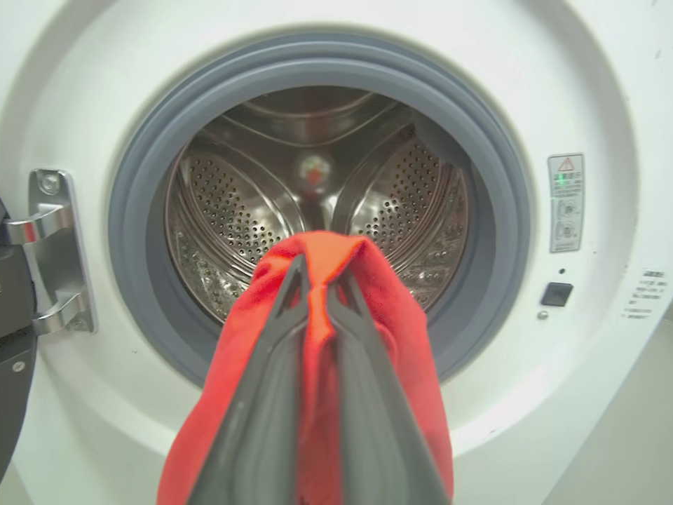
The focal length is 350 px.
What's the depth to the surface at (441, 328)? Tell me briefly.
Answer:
Relative to the camera, the surface at (441, 328) sits at a depth of 0.352 metres.
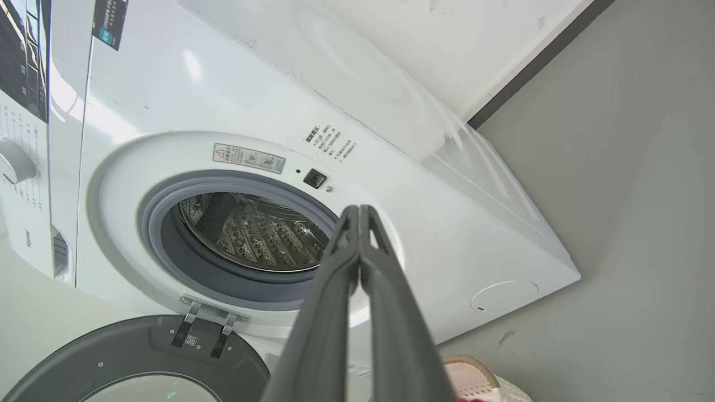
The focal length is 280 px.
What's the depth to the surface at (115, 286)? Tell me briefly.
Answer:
Relative to the camera, the surface at (115, 286) sits at a depth of 0.492 metres.
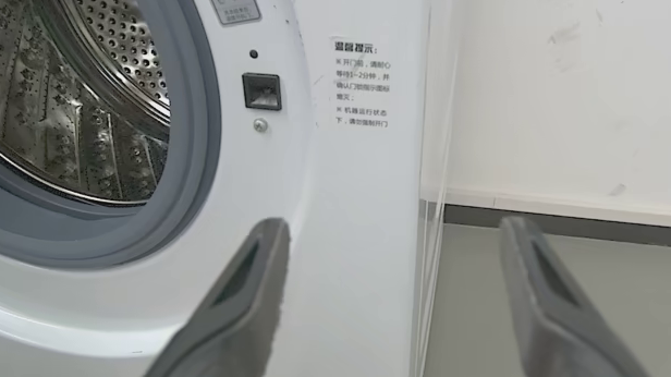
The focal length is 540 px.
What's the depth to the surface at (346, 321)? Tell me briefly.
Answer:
Relative to the camera, the surface at (346, 321) sits at a depth of 0.382 metres.
